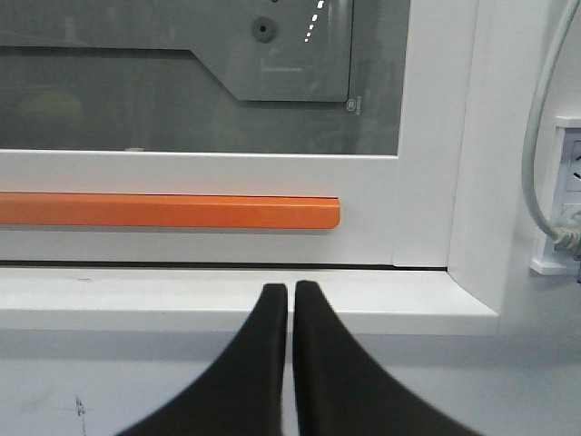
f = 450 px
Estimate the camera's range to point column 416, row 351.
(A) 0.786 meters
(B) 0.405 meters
B
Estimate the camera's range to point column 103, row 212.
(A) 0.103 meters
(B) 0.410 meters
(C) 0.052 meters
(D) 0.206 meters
B
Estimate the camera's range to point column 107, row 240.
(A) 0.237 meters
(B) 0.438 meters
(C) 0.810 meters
B
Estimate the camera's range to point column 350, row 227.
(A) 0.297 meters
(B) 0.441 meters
B
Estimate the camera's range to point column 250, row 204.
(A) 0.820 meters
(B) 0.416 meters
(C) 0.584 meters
B
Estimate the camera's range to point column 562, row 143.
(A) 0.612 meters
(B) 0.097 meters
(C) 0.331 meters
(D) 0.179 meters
C
